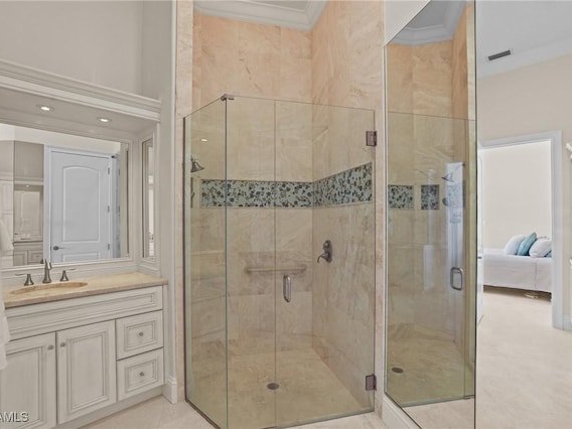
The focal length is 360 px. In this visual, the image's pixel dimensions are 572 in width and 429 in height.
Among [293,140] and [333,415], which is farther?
[293,140]

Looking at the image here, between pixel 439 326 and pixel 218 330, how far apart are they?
50.4 inches

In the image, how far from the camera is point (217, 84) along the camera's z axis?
3253 millimetres

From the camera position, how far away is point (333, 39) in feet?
9.50

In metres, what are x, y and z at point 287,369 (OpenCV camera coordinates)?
(0.01, 1.08, 2.50)

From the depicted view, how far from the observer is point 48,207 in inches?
98.3

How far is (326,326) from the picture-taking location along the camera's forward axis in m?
2.67

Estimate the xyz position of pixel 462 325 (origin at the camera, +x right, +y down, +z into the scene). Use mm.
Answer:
(741, 467, 1509)

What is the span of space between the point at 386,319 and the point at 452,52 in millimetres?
1441

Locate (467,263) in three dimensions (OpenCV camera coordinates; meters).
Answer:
(0.75, 0.20, 1.48)

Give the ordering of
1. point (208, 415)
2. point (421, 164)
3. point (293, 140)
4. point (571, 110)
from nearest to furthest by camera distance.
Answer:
point (571, 110) < point (421, 164) < point (208, 415) < point (293, 140)

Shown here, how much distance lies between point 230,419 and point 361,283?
116cm

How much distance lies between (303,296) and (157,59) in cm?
210

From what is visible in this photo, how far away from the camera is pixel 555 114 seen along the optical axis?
44.6 inches

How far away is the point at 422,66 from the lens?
1824 millimetres

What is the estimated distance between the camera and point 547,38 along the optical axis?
1.14m

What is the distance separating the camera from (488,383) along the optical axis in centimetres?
136

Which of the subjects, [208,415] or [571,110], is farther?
[208,415]

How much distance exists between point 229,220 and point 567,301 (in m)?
1.71

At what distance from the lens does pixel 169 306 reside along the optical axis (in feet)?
8.14

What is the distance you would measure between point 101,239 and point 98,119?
89 centimetres

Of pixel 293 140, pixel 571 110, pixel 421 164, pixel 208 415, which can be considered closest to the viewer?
pixel 571 110
